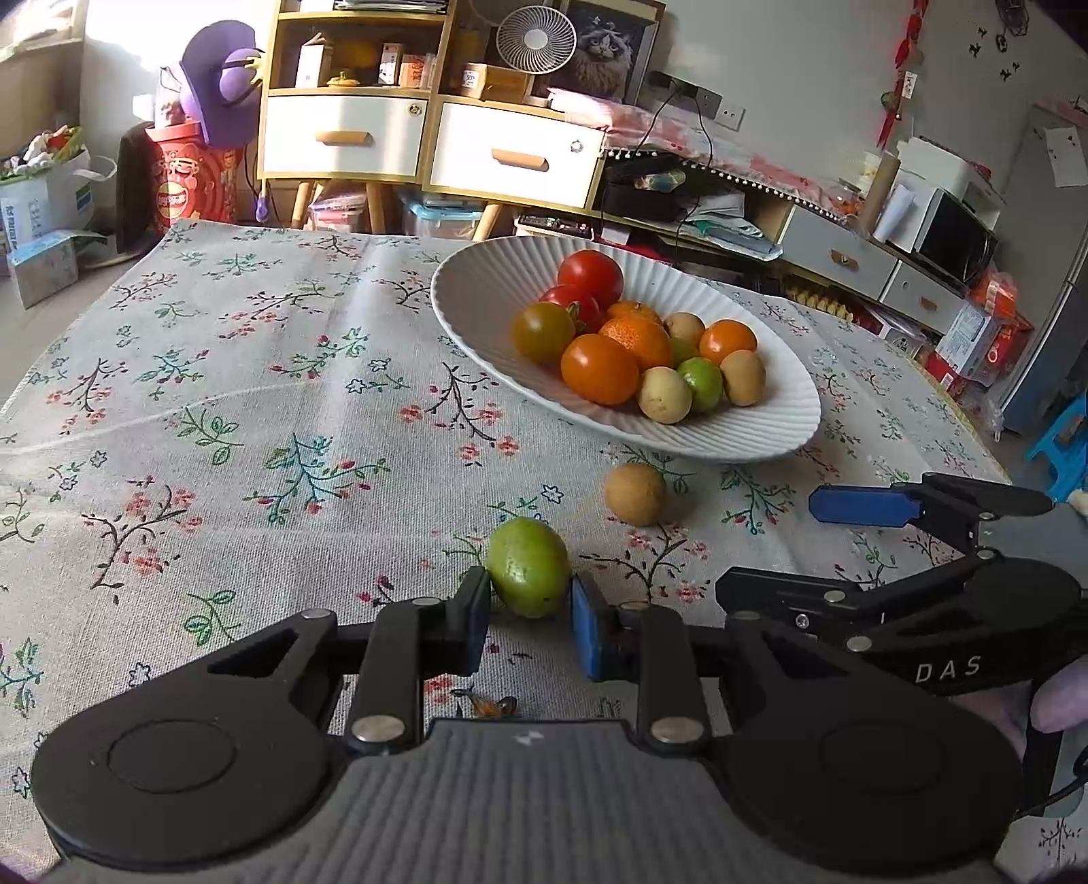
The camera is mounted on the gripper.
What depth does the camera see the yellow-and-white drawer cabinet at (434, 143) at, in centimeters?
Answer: 91.2 centimeters.
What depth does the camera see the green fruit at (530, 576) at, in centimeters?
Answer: 14.3 centimeters.
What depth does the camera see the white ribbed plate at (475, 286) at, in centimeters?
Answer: 25.2 centimeters.
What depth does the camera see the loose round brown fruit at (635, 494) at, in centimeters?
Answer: 19.1 centimeters.
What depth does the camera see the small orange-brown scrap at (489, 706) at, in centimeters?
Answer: 13.7 centimeters.
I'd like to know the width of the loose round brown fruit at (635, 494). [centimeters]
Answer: 2.5 centimeters.
